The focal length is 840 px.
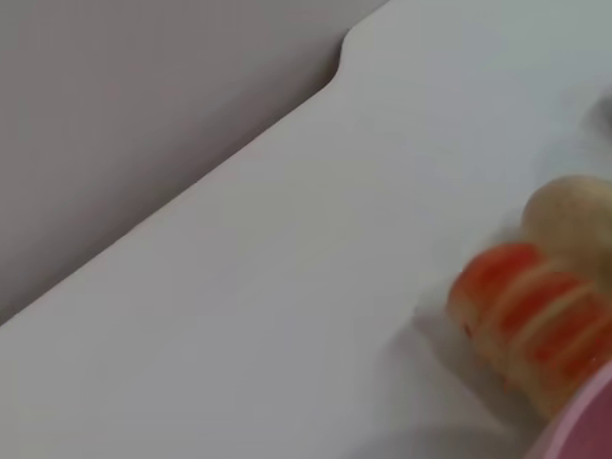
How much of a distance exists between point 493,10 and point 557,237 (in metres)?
0.23

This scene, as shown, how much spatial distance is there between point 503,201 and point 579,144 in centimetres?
6.9

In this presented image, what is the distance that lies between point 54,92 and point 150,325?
0.367 ft

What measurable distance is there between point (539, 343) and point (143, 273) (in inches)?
7.19

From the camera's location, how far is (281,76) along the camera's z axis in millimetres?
503

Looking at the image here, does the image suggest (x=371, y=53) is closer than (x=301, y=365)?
No

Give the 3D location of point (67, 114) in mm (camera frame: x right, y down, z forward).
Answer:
(-107, -52, 375)

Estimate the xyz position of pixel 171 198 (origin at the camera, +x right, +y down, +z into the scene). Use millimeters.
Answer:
(-76, -17, 476)

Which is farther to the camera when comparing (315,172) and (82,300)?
(315,172)

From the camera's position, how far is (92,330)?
378 mm

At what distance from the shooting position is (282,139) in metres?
0.47

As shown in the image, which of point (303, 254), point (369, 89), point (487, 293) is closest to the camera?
point (487, 293)

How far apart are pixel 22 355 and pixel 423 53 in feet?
1.00

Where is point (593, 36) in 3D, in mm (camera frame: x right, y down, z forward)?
(185, -125, 554)

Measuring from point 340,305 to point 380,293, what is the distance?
0.069 ft

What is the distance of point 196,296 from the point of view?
1.297 feet

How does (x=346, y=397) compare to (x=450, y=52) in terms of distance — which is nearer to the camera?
(x=346, y=397)

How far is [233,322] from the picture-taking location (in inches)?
15.22

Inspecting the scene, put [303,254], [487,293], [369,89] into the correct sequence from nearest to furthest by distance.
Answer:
[487,293], [303,254], [369,89]

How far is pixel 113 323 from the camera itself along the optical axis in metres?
0.38

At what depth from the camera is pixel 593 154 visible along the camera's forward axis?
0.48m

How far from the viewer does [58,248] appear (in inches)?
16.54

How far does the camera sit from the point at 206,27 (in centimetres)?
42.1
